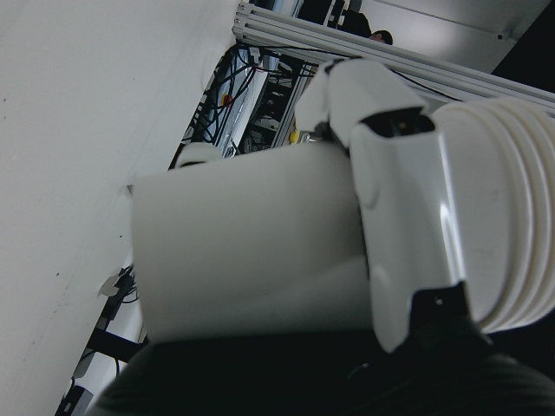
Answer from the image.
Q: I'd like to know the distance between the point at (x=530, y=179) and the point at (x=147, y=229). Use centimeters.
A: 9.5
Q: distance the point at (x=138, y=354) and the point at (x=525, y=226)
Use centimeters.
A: 9.8
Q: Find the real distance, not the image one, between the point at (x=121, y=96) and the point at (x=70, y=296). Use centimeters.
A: 24.7
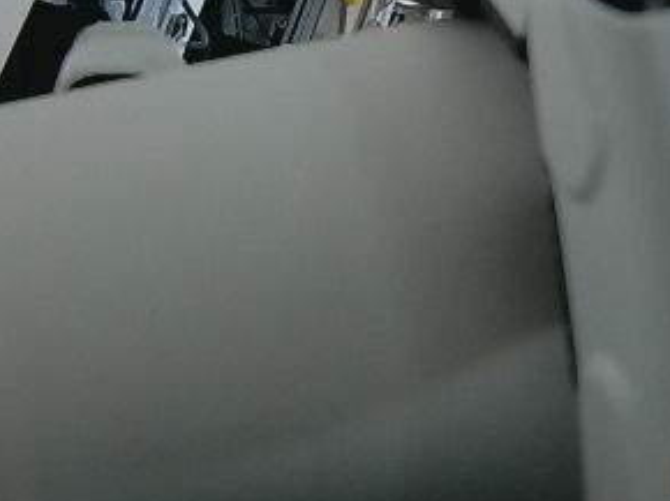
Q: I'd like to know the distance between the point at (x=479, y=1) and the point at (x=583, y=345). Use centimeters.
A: 4.3
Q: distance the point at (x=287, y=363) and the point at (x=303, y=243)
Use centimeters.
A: 1.1
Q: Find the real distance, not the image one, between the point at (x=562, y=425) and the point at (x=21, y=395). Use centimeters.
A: 4.9
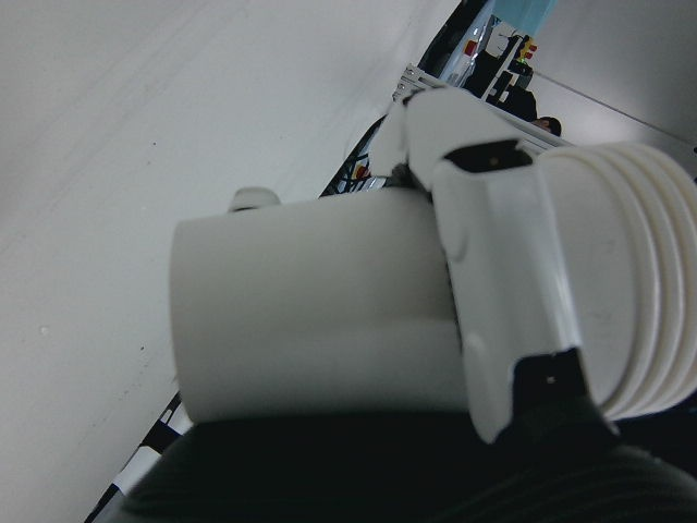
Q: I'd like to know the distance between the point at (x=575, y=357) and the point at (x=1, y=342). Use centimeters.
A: 32.6
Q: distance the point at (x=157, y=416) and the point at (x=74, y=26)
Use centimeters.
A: 45.9
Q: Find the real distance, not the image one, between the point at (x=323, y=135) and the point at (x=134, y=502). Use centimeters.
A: 54.9
